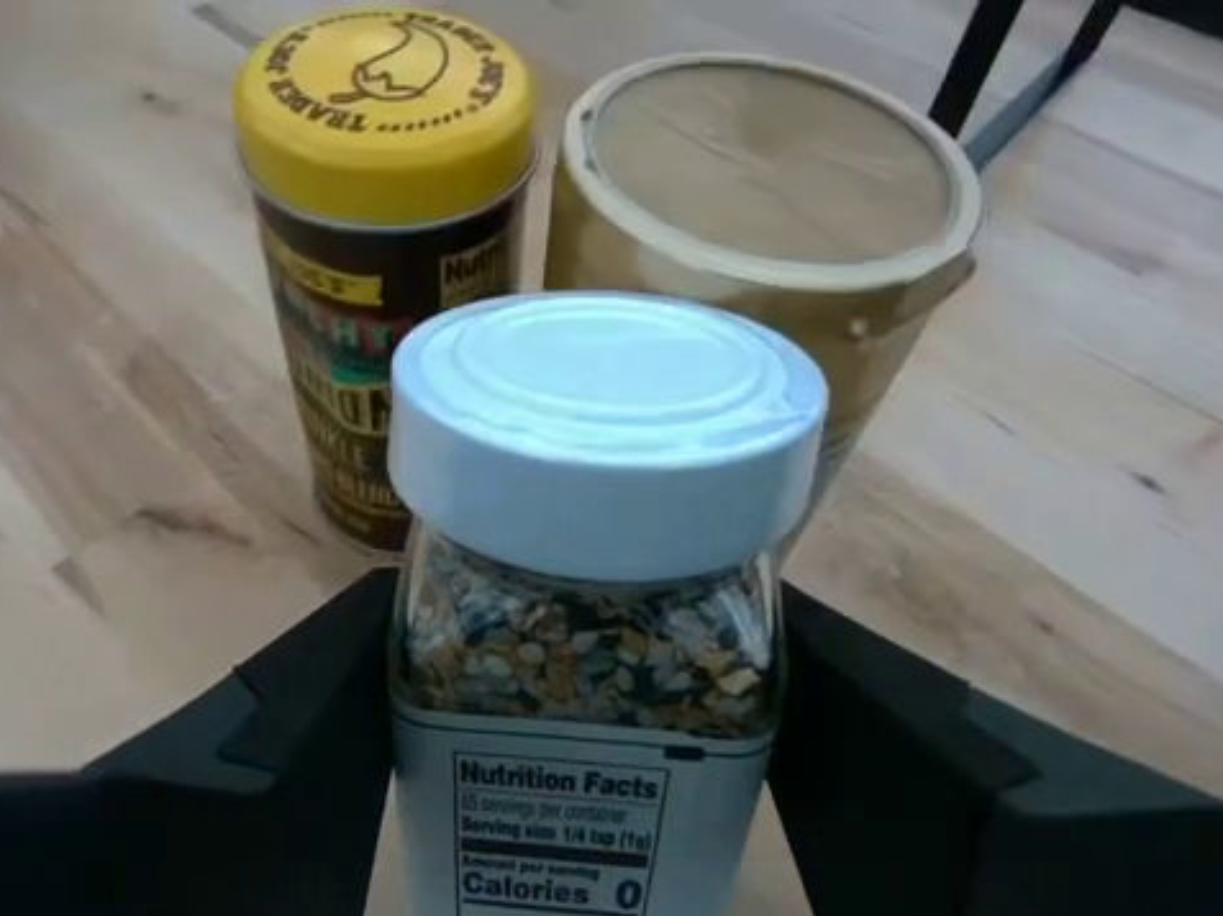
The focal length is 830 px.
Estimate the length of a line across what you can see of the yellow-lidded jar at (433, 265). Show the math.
True size ≈ 4.5 cm
Edges: (276, 300), (519, 246)
Size in the image = sqrt((519 - 276)^2 + (300 - 246)^2) = 249 px
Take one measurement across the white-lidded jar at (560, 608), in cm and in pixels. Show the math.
True size ≈ 3.8 cm
Edges: (398, 608), (775, 608)
Size in the image = 775 - 398 = 377 px
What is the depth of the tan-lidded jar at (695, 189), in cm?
11.9
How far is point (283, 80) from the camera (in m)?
0.128
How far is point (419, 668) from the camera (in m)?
0.083
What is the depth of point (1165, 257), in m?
0.290
